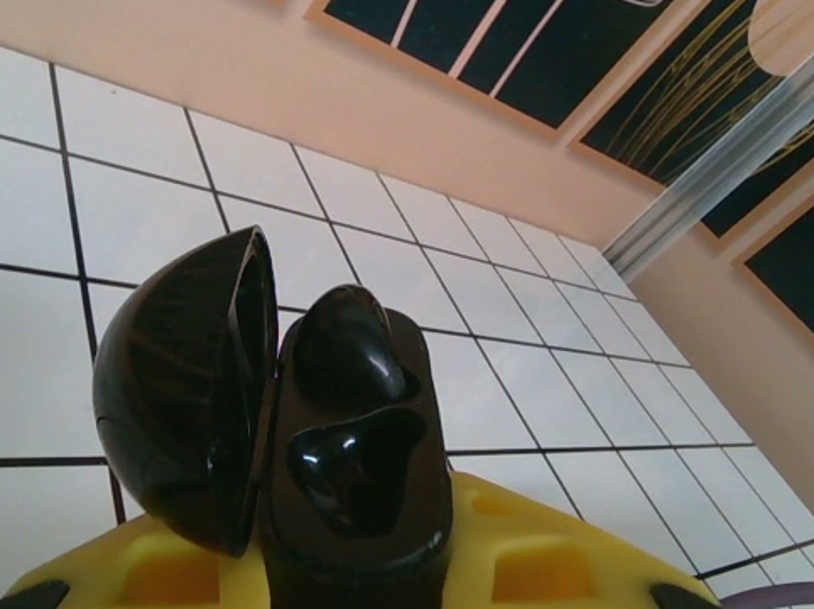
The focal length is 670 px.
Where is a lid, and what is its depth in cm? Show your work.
Pixel: (188, 353)
Endpoints: (94, 368), (265, 393)
Span in pixels = √((265 - 94)² + (393 - 368)²) = 173 px
Physical span ≈ 2.0 cm
Depth = focal length × physical span / span in pixels = 670 × 2.0 / 173 = 7.7 cm
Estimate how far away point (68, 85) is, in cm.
44.0
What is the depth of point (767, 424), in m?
0.745
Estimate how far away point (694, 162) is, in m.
0.821
